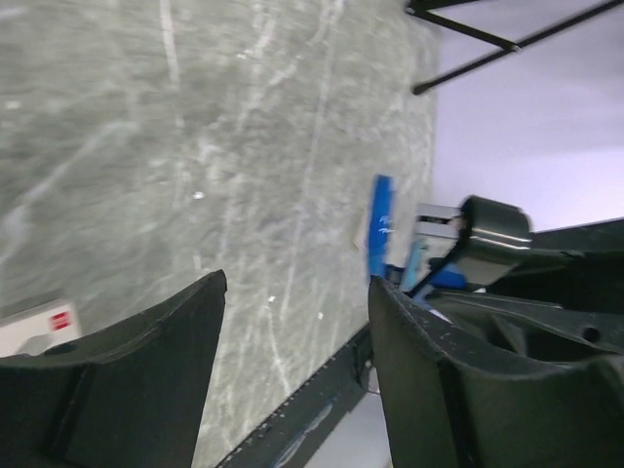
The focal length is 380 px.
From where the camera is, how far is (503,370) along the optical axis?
0.201 ft

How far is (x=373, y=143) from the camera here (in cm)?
53.5

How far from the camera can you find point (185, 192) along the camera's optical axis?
0.942 feet

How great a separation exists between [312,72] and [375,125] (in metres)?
0.164

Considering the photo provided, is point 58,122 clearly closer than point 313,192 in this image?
Yes

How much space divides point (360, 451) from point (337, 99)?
569 millimetres

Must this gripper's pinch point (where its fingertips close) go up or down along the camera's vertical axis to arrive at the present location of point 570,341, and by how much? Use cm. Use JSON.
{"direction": "down", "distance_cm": 3.5}

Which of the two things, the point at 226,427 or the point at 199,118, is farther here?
the point at 226,427

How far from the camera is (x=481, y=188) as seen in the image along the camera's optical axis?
768 millimetres

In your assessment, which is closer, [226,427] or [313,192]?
[226,427]

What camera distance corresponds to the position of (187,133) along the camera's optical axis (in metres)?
0.281

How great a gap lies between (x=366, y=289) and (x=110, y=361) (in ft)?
1.740

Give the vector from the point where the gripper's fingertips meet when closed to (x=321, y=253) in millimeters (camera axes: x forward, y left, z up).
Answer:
(311, -19, -3)

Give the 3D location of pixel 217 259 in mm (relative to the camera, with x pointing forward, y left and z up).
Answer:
(324, 79, -20)

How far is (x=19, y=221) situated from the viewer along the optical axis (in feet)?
0.661

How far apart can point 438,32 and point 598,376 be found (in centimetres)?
78.6

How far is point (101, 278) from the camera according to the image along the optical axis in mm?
243

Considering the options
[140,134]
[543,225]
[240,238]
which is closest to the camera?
[140,134]

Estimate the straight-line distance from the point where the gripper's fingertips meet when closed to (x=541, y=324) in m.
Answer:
0.128

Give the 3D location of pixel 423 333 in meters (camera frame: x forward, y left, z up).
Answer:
(0.087, -0.026, -0.022)

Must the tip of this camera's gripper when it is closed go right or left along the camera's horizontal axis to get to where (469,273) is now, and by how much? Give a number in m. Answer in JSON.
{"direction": "right", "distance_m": 0.075}

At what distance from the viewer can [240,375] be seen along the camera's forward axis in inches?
14.49

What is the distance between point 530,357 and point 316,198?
0.280 meters

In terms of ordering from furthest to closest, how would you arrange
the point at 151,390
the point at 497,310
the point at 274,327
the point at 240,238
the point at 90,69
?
1. the point at 274,327
2. the point at 240,238
3. the point at 90,69
4. the point at 497,310
5. the point at 151,390

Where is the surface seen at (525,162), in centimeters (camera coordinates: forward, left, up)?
(71.2, -40.3, 13.9)

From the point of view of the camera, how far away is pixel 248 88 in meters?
0.324

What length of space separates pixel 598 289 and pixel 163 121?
28.5 centimetres
